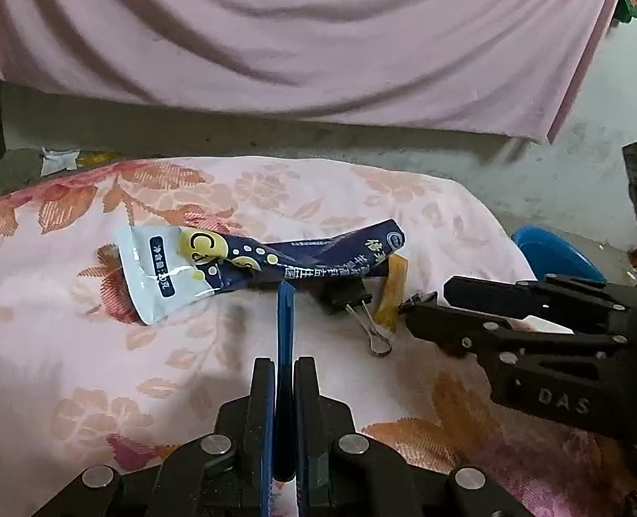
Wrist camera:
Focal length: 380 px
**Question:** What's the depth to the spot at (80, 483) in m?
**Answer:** 0.05 m

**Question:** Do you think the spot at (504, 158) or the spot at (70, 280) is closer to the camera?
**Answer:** the spot at (70, 280)

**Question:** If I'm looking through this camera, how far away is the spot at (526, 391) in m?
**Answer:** 0.12 m

